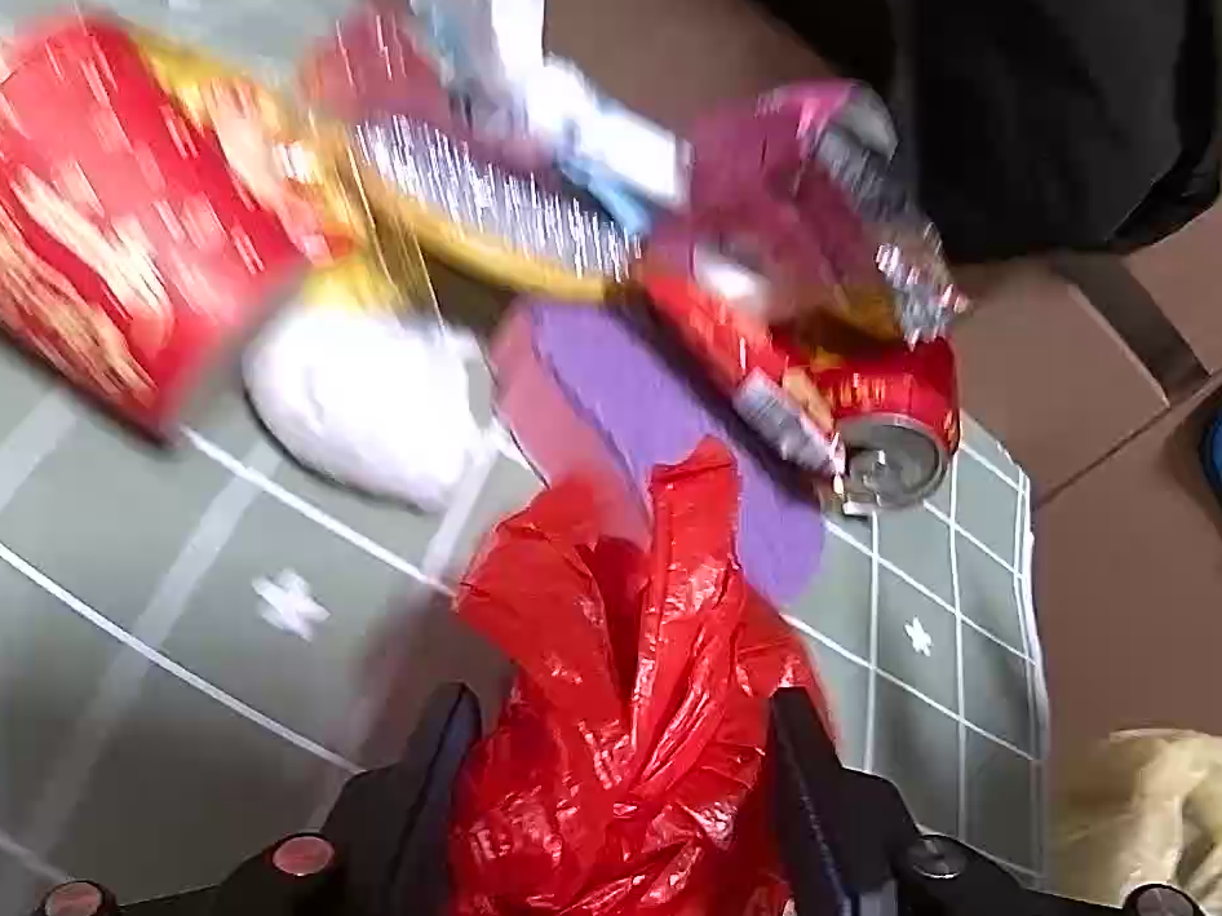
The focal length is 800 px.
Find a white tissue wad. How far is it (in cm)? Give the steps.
Position in the image: (366, 395)
Edge pixels: (339, 480), (387, 314)
Span in pixels = sqrt((387 - 339)**2 + (480 - 314)**2) = 173 px
Actual span ~ 4.0 cm
Distance = focal length * actual span / span in pixels = 800 * 4.0 / 173 = 18.5 cm
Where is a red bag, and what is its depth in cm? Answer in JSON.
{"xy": [616, 885], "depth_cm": 9.4}
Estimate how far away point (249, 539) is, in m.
0.161
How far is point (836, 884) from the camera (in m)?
0.073
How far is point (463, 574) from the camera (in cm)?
18.7
